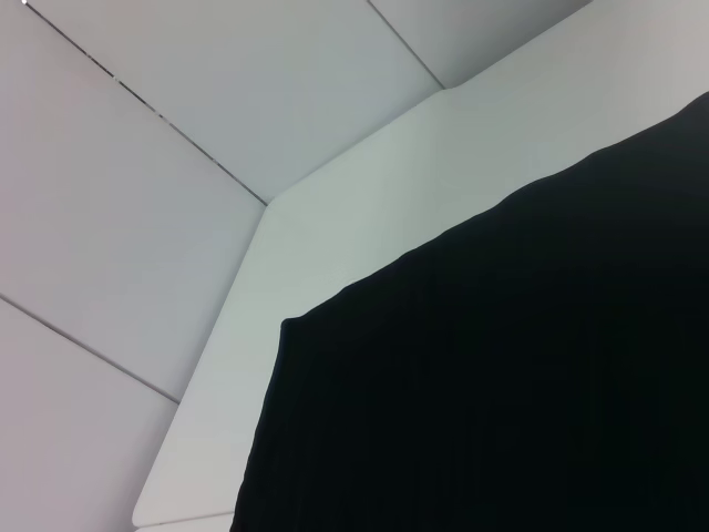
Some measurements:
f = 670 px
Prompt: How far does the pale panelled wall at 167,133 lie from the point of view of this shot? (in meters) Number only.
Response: 1.056

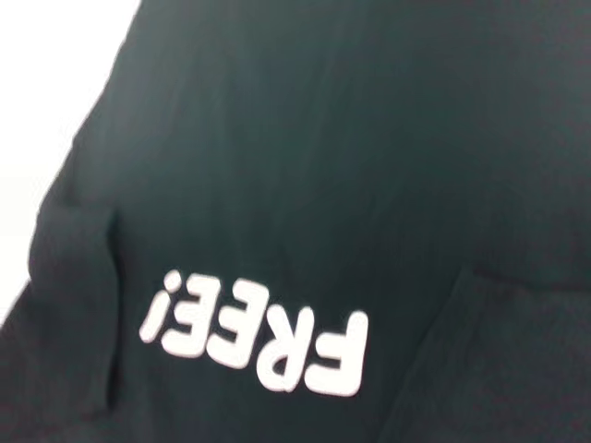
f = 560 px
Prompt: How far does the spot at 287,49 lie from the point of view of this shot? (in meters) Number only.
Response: 0.458

